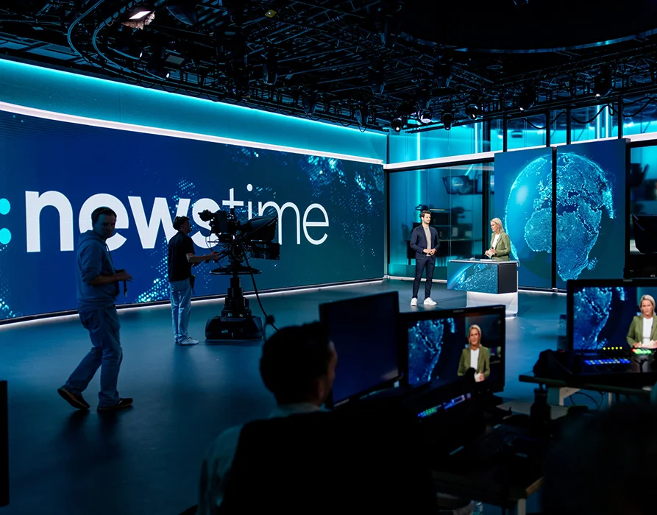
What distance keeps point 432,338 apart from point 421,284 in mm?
11845

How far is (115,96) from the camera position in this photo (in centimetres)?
1016

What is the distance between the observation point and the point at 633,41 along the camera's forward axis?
363 inches

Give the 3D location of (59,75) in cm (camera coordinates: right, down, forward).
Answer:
(-431, -291, 938)

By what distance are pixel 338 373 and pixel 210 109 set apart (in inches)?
407

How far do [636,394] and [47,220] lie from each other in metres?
8.61

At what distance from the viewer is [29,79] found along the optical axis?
8.98 m

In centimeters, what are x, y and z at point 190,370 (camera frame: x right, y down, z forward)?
(-141, 115, 596)

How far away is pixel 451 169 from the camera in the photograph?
47.3 feet

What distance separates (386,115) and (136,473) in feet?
39.9

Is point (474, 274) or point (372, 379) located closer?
point (372, 379)

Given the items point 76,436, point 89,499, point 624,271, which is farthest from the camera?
point 624,271

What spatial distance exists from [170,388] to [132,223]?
5.54 metres

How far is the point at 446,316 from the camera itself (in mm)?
2545

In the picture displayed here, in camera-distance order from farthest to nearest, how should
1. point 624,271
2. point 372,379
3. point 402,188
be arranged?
point 402,188 → point 624,271 → point 372,379

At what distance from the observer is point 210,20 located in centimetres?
844

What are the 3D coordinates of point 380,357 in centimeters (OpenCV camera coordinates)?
(21, 41, 244)

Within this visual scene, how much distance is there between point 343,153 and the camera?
14648mm

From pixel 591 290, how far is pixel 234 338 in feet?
17.3

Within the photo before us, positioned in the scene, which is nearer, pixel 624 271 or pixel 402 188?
pixel 624 271

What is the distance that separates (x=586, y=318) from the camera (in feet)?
10.3

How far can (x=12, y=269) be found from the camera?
8.61m
